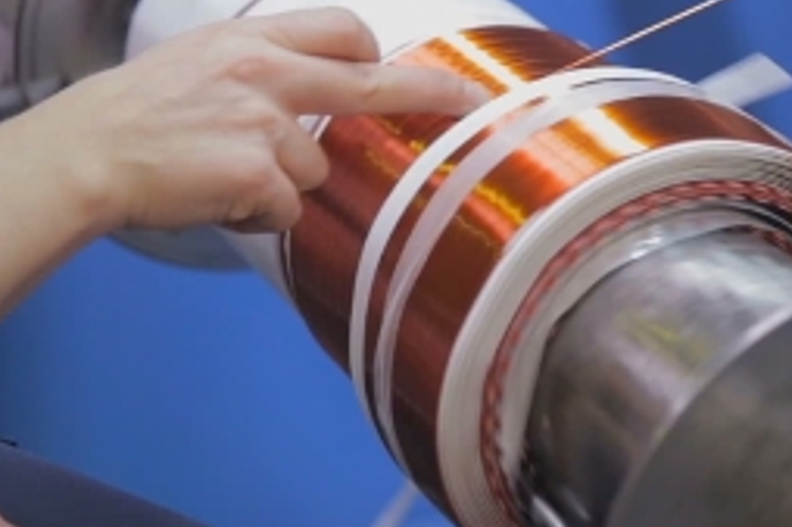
[INFO] camera range to the cylindrical coil form (metres): 1.32
[INFO] depth to the chrome metal shaft near (647, 360) (metres): 1.24
[INFO] dist the cylindrical coil form near (484, 188) to the chrome metal shaft near (647, 360) (metres): 0.12
[INFO] the surface at (522, 438) camera range (metres): 1.30
[INFO] the surface at (522, 438) to the surface at (397, 241) dist (metres): 0.10
